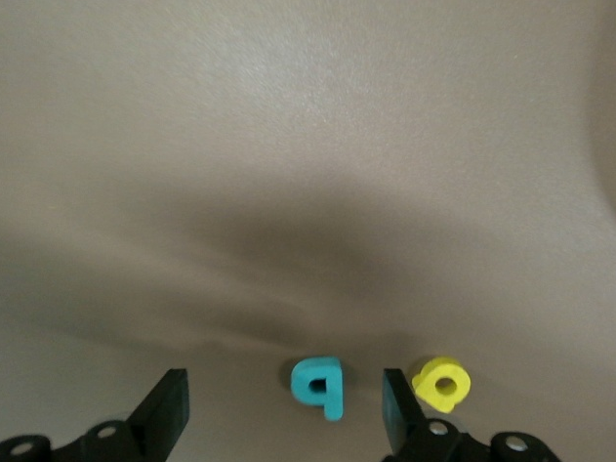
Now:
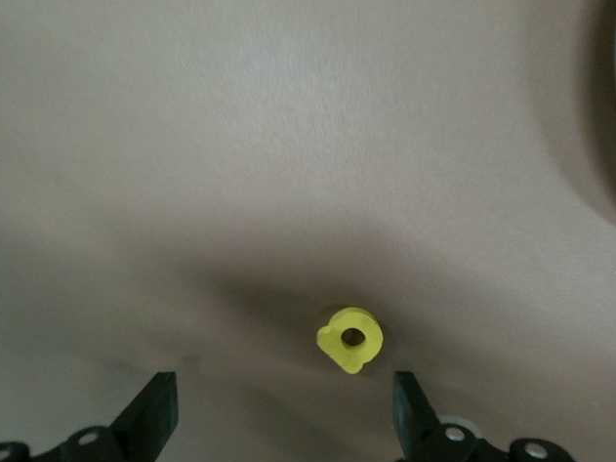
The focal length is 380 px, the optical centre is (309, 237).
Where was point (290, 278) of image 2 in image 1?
[385, 340]
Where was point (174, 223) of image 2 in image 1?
[280, 305]
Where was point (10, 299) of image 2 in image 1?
[141, 382]
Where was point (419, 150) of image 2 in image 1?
[495, 220]
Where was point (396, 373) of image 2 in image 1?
on the gripper
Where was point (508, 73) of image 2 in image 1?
[575, 144]
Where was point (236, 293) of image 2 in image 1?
[339, 357]
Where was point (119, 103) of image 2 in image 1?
[222, 207]
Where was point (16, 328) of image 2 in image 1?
hidden
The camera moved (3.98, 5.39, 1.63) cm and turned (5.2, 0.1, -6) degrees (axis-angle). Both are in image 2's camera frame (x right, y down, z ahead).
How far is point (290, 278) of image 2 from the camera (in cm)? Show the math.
Same point in image 1: (385, 340)
Lens distortion: small
Without the rotation = (385, 340) rotated by (-5.2, -0.1, 6) degrees = (373, 386)
Shift in y = 386 - 278 = 108 px
Pixels from centre = 386 - 237 = 149 px
Depth = (focal length * move down - pixels from centre * move ahead) / shift = (380 * 5.39 - 149 * 1.63) / 108 = (2048.2 - 242.87) / 108 = 1805.33 / 108 = 16.7 cm
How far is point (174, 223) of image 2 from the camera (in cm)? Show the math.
Same point in image 1: (280, 305)
Lens distortion: small
Without the rotation = (280, 305) rotated by (-5.2, -0.1, 6) degrees = (270, 338)
Shift in y = 338 - 223 = 115 px
Pixels from centre = 338 - 237 = 101 px
Depth = (focal length * move down - pixels from centre * move ahead) / shift = (380 * 5.39 - 101 * 1.63) / 115 = (2048.2 - 164.63) / 115 = 1883.57 / 115 = 16.4 cm
